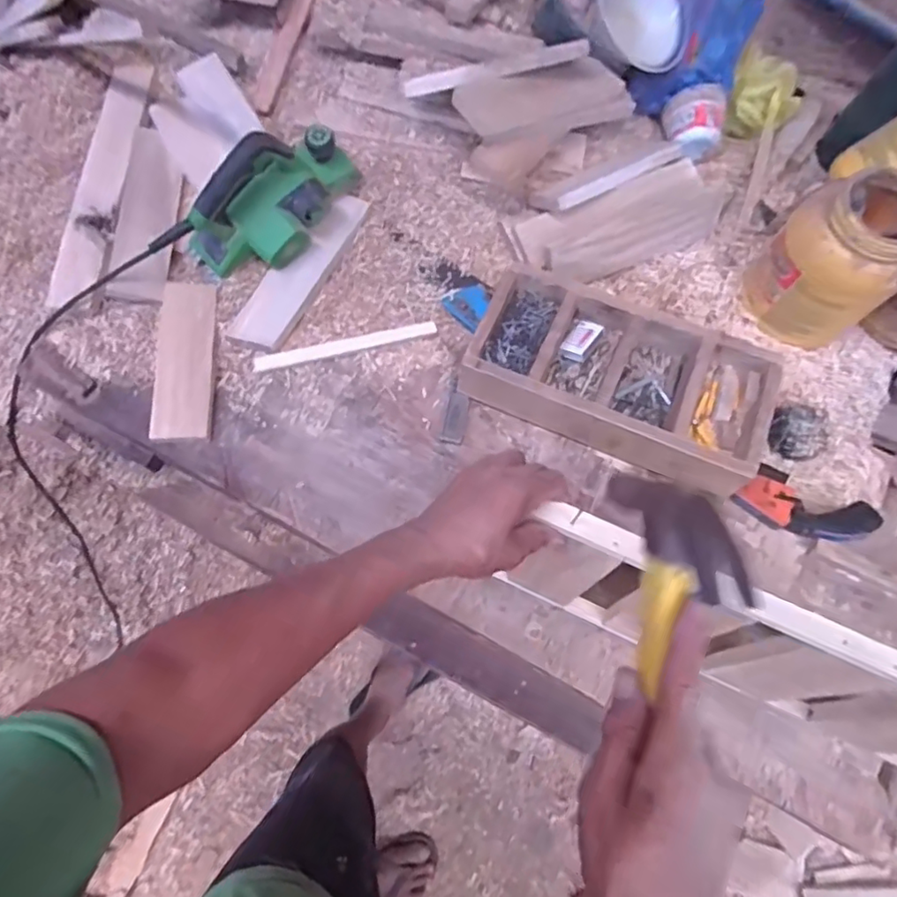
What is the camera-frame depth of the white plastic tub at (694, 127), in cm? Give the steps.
Opposite edges: (696, 85), (696, 161)
Physical size across the view ~ 11.8 cm
Size in pixels = 161 - 85 = 76 px
Focal length ~ 580 px
Distance from the camera = focal length * physical size / size in pixels = 580 * 11.8 / 76 = 90.1 cm
